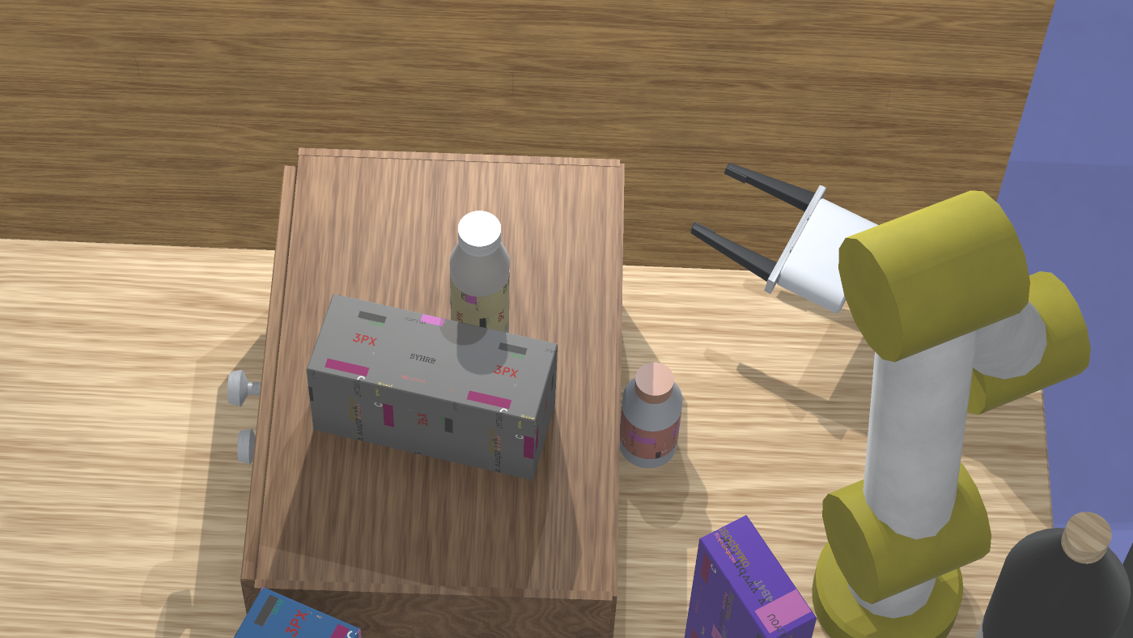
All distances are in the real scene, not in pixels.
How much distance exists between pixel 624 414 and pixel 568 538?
0.720ft

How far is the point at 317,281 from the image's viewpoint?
1.902 meters

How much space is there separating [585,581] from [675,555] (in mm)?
231

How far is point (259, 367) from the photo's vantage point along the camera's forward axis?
2.076m

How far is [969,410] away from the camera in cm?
199.7

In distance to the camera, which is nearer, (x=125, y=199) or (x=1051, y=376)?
(x=1051, y=376)

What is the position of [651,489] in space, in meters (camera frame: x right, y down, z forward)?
(0.068, 0.135, 2.026)

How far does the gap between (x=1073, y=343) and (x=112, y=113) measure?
2.995 feet

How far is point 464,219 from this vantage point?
1772mm

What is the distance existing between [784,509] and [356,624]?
38.9 cm

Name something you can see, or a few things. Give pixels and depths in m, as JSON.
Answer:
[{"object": "box", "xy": [432, 386], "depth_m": 1.757}]

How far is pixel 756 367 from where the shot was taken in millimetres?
2089

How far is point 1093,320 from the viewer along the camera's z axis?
3131 mm

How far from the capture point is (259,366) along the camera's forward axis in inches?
81.78

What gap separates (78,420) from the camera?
2.046 m

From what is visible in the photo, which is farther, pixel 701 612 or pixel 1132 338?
pixel 1132 338

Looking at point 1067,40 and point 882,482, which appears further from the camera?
point 1067,40

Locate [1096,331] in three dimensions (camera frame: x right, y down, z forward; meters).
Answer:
(0.649, 0.015, 3.122)
